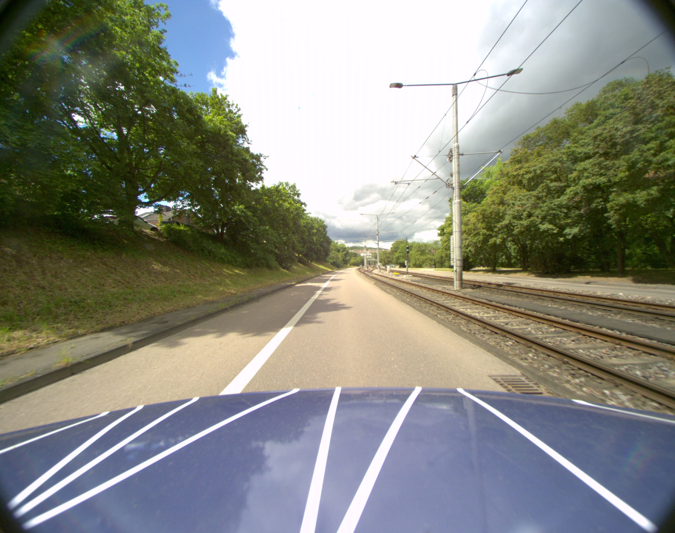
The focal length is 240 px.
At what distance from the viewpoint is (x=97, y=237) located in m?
11.8

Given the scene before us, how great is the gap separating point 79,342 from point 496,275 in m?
28.2

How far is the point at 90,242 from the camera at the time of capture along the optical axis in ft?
36.6

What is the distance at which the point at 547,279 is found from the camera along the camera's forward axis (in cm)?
1845

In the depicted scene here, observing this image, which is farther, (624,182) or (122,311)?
(624,182)

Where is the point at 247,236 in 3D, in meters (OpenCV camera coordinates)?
(-8.96, -3.18, 23.13)

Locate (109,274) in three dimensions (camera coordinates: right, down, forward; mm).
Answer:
(-8967, 205, 9260)

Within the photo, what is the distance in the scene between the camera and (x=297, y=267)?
40.1 m

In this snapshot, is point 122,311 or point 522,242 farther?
point 522,242

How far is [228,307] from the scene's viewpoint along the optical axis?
911 centimetres

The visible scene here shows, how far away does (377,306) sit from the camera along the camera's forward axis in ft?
31.0

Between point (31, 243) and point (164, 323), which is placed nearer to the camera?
point (164, 323)

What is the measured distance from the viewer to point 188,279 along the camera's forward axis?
1262 centimetres

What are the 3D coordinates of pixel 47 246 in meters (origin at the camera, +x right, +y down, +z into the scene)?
(-11.12, -0.87, 9.05)

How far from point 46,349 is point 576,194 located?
23.2 m

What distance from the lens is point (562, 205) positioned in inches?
631

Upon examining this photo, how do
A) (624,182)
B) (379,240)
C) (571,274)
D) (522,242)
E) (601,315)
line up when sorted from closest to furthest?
(601,315)
(624,182)
(571,274)
(522,242)
(379,240)

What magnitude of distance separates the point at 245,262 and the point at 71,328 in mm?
16588

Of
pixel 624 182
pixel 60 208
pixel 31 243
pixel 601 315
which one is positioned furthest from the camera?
pixel 624 182

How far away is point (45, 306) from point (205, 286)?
6.87 m

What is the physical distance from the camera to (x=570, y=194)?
14.6 metres

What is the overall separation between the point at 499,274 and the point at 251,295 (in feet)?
82.1

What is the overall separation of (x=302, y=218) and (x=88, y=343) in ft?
161
